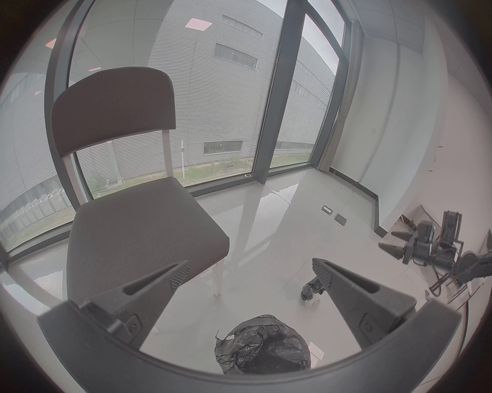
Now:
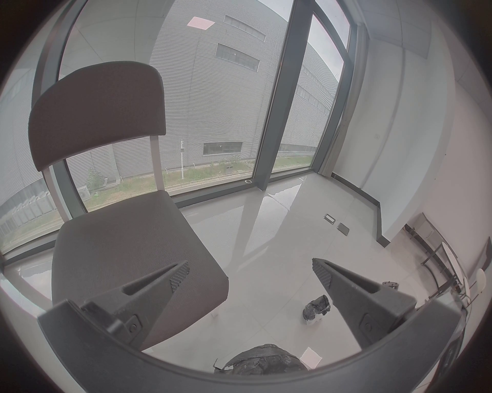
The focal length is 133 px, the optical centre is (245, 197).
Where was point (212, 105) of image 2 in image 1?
[212, 104]
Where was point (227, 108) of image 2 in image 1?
[226, 107]
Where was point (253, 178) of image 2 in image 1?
[253, 173]
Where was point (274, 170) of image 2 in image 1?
[272, 165]
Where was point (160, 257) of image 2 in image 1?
[173, 224]
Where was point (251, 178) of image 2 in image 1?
[250, 173]
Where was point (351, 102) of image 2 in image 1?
[347, 98]
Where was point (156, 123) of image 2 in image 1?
[167, 119]
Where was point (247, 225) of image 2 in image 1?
[247, 215]
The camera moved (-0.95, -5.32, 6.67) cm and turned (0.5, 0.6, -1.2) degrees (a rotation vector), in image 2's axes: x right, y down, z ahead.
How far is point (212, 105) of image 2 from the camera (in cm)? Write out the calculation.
In image 1: (212, 104)
Lens distortion: too large to triangulate
Estimated depth ~ 73.3 cm
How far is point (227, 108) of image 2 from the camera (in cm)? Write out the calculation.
In image 1: (226, 107)
Lens distortion: too large to triangulate
Estimated depth ~ 80.7 cm
